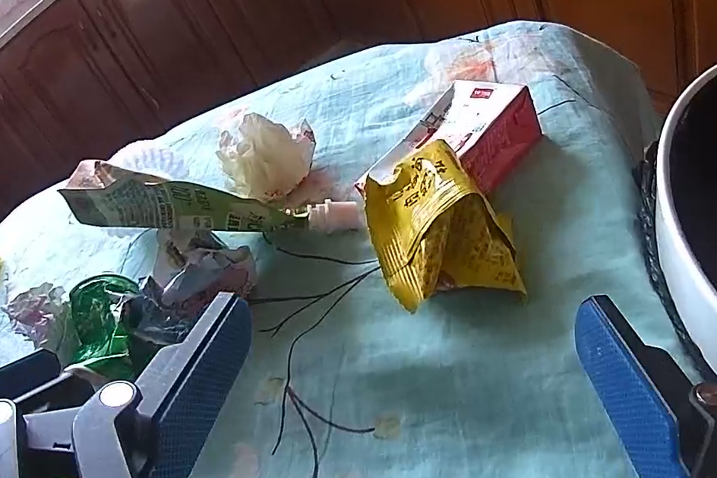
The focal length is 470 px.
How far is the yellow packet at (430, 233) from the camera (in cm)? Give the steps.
Physical size ~ 4.6 cm
Endpoints: (378, 252), (494, 211)
Size in pixels = sqrt((494 - 378)**2 + (252 - 211)**2) = 123 px
Distance = focal length * physical size / size in pixels = 470 * 4.6 / 123 = 17.6 cm
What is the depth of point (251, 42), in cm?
132.2
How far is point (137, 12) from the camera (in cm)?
111.0
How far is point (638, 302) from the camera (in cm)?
14.4
